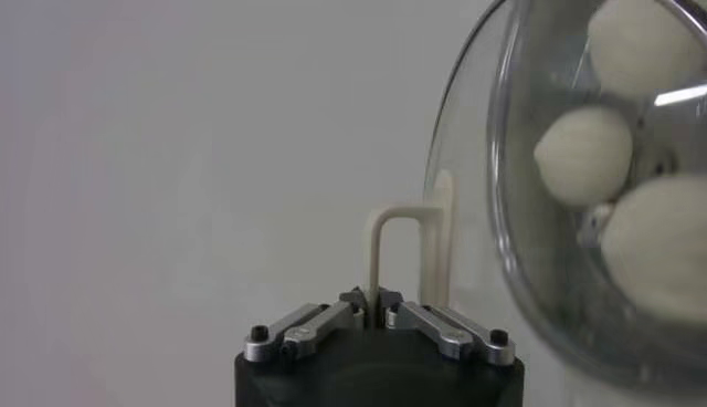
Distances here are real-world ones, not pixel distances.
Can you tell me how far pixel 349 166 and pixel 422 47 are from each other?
18.4 cm

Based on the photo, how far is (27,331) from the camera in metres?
0.504

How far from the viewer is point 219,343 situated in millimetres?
522

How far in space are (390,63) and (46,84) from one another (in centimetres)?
45.3

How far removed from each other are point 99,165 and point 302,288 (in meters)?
0.321

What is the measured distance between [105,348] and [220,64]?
43.2 centimetres

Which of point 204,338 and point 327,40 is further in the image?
point 204,338

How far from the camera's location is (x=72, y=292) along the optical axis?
50.3 cm

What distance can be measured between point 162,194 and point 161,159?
1.83 inches

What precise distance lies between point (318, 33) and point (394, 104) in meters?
0.136

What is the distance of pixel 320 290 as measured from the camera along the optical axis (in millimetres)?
515

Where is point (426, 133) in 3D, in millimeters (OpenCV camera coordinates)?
(97, -96, 491)

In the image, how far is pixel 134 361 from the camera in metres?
0.522

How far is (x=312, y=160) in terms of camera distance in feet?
1.623

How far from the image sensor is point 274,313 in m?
0.518

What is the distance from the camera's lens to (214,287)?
513mm

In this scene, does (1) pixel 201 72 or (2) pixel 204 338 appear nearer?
(1) pixel 201 72

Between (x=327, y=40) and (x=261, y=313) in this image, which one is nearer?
(x=327, y=40)

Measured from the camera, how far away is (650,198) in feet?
0.639

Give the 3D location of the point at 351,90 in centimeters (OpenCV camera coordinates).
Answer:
(-0.5, -15.2, 48.4)

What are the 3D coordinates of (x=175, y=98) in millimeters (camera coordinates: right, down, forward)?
(-240, -141, 481)
